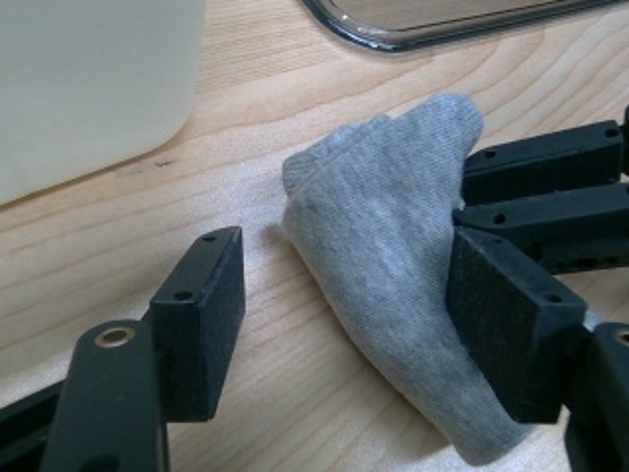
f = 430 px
Comparing how far the surface at (219, 146) and the sock at pixel (382, 256) are from the camera, the nearer is the sock at pixel (382, 256).
The surface at (547, 201) lies at roughly 9.0 cm from the camera.
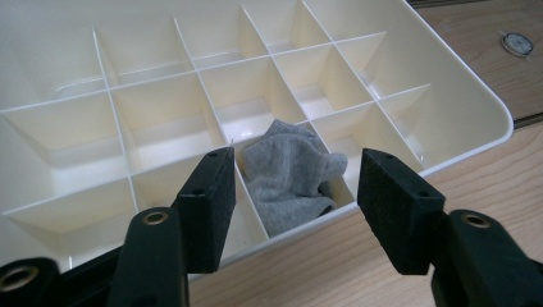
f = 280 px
Comparing how far the surface at (249, 97) and the crumpled grey sock at pixel (288, 175) are from the camera, the nearer is the crumpled grey sock at pixel (288, 175).
The surface at (129, 40) lies at roughly 21.7 cm from the camera.
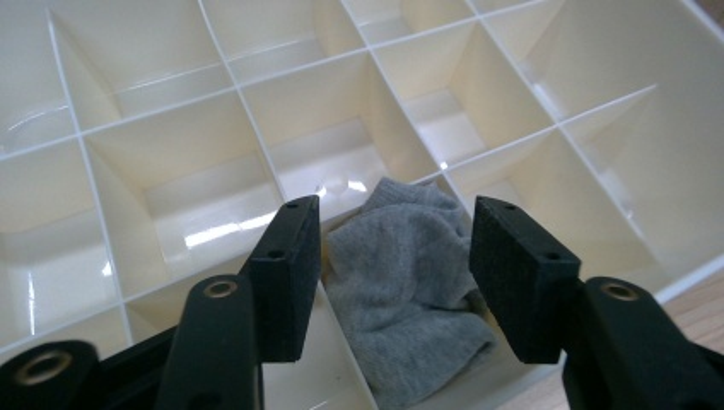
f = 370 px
Comparing how far the crumpled grey sock at pixel (410, 282) and the surface at (671, 67) are from the camera, the nearer is the crumpled grey sock at pixel (410, 282).
The surface at (468, 337) lies at roughly 11.5 cm from the camera.
